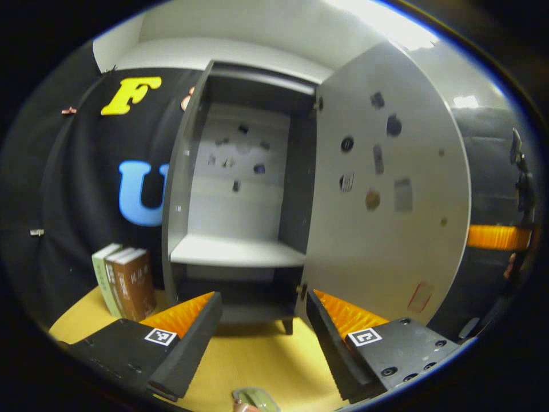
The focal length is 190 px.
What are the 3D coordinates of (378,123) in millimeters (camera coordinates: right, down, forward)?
(198, -176, 270)

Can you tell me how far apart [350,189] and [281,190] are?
1.366 feet

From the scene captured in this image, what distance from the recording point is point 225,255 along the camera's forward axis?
40.6cm

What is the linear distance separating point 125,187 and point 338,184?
2.698 ft

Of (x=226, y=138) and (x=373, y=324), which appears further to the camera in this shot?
(x=226, y=138)

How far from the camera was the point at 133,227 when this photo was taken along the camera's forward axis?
24.66 inches

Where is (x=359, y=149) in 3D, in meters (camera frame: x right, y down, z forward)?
(0.173, -0.130, 0.325)

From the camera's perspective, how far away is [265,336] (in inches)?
16.53

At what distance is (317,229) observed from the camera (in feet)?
1.42

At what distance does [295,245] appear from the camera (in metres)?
0.57

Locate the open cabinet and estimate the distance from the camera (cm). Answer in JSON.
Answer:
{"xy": [237, 217], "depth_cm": 68.7}

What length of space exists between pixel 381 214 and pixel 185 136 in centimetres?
44.8

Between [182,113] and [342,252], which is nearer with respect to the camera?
[342,252]

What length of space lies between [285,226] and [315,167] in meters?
0.28

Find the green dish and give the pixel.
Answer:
(255, 399)

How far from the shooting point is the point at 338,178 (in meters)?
0.38

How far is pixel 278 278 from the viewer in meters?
0.62

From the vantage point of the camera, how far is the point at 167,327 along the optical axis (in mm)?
69

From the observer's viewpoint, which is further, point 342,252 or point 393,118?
point 342,252
